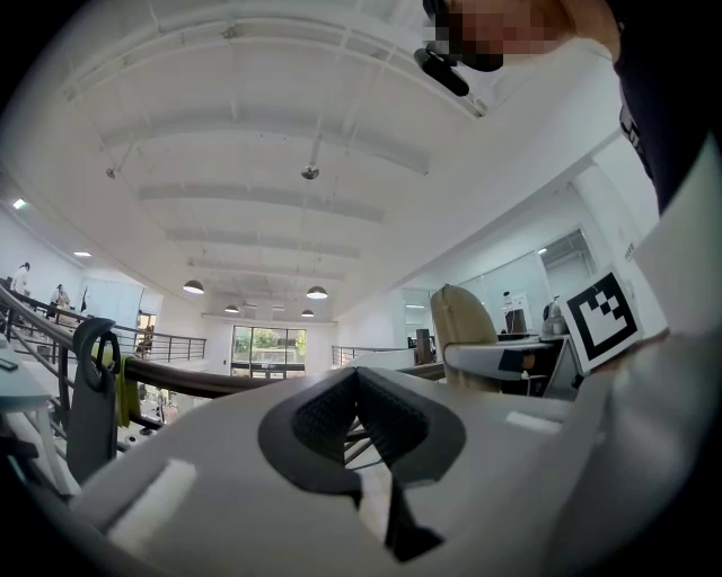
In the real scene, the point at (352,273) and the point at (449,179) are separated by 4.10 metres, point to point.
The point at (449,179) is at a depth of 2.00 metres.
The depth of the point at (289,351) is 6.08 metres.
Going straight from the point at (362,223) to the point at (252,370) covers 6.66 metres.
